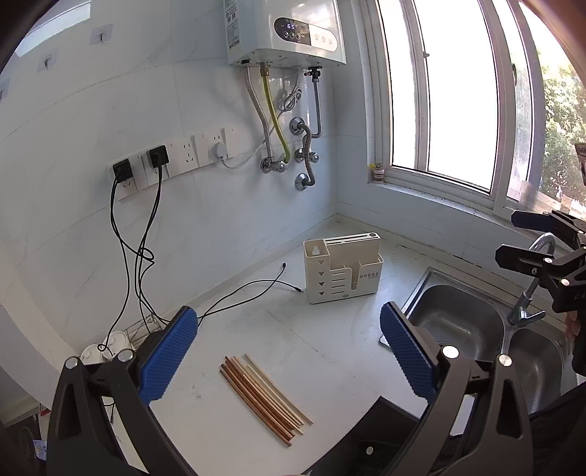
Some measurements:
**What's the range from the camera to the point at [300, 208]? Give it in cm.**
85.4 centimetres

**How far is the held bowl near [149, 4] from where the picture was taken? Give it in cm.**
held bowl not found

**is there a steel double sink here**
yes

